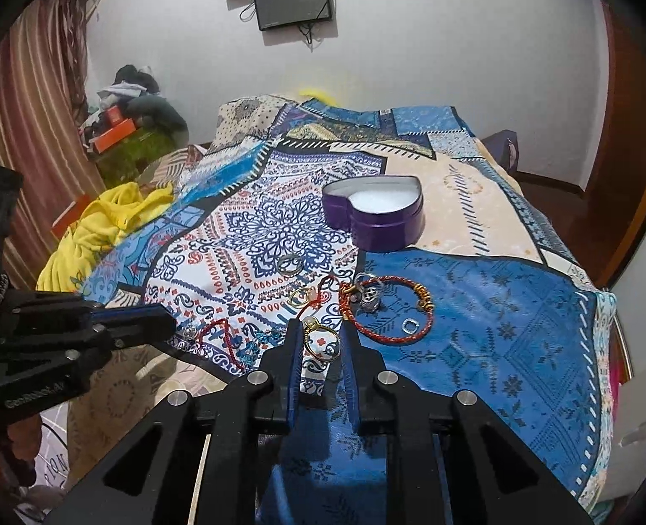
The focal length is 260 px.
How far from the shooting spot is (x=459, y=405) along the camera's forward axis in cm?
6.1

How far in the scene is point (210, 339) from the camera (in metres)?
0.147

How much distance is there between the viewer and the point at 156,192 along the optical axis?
0.580 metres

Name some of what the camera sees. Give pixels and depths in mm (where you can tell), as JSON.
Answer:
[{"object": "small square ring", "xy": [409, 326]}, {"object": "silver ring", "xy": [289, 263]}, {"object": "gold ring", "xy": [326, 355]}, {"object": "silver charm", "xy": [369, 297], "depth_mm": 169}, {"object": "red-and-gold bracelet", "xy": [389, 310]}, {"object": "patterned bedspread", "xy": [258, 222], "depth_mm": 261}]

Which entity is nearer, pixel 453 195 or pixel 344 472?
pixel 344 472

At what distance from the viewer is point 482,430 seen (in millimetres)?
51

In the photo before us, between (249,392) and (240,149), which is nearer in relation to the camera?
(249,392)

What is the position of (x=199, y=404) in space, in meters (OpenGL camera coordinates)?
(-0.039, -0.045, -0.066)

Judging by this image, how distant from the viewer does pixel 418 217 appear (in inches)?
8.13

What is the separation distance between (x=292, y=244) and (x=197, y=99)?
1701mm

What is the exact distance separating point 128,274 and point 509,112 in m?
1.821

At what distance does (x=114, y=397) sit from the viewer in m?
0.109

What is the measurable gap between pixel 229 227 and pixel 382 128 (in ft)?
2.056

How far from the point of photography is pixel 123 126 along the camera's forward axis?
102.6 centimetres

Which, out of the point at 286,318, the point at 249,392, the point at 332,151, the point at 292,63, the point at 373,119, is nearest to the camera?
the point at 249,392

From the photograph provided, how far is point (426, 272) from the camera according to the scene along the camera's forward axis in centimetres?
17.7

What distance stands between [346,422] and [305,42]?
1.574 m

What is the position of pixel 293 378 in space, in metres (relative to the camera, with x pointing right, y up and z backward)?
(-0.010, -0.038, -0.080)
